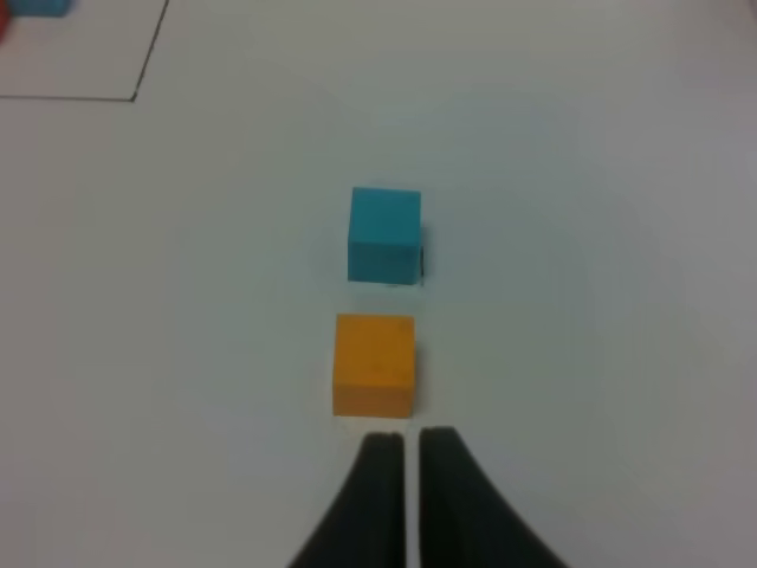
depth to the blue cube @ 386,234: 40.4 centimeters
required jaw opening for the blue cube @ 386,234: 4.1 centimeters
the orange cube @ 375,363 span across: 4.0 centimeters
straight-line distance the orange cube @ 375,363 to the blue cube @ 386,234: 8.3 centimeters
